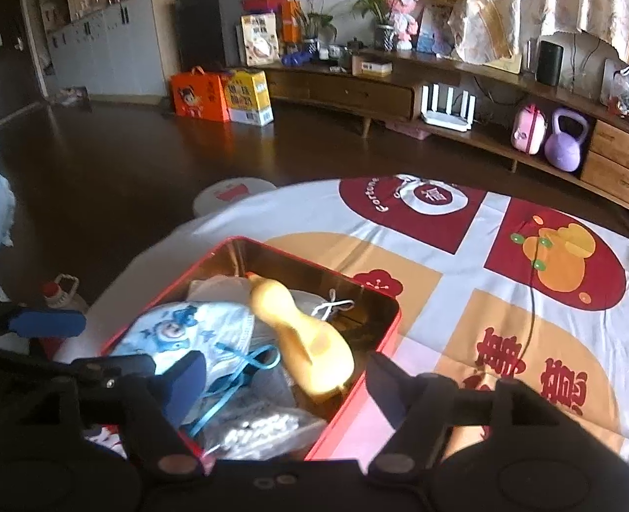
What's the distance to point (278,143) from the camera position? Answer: About 1.88 metres.
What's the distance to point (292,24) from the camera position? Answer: About 1.93 metres.
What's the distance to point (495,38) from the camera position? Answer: About 1.35 metres.
